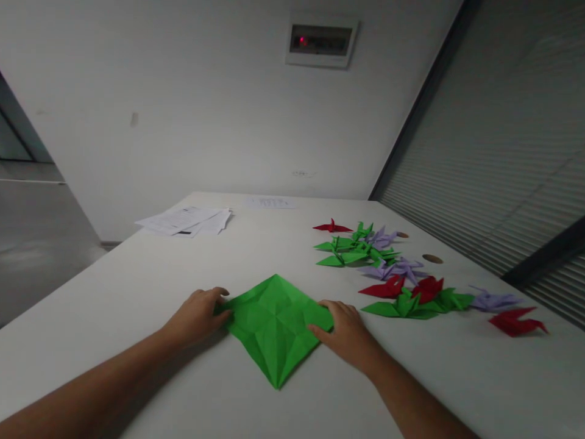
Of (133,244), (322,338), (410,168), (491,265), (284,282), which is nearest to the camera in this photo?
(322,338)

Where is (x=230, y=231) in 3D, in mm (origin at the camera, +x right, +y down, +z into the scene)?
(-235, 60, 699)

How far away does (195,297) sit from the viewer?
1.173 ft

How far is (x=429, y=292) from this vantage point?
1.708 feet

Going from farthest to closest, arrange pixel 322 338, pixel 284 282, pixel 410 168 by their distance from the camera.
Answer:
pixel 410 168 > pixel 284 282 > pixel 322 338

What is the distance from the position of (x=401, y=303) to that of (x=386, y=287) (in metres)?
0.052

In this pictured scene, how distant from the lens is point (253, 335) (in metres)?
0.358

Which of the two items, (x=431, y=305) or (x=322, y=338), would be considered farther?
(x=431, y=305)

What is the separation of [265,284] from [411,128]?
1269 mm

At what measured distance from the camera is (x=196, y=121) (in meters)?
0.999

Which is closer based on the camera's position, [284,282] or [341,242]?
[284,282]

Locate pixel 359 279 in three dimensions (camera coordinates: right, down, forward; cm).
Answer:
(18.3, 22.3, 57.3)

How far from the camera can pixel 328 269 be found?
59.3cm

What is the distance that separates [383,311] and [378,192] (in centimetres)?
104.2

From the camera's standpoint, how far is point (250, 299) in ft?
1.405

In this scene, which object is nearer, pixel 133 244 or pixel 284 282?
pixel 284 282

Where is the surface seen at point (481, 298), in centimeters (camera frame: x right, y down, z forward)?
(44.5, 25.1, 52.8)

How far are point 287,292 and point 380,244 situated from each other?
0.438 metres

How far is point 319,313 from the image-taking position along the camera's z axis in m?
0.429

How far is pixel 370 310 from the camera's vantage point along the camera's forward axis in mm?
464

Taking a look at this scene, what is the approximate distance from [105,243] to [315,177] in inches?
67.22

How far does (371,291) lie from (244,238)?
42.9 cm

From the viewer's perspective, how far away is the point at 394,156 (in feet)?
3.899
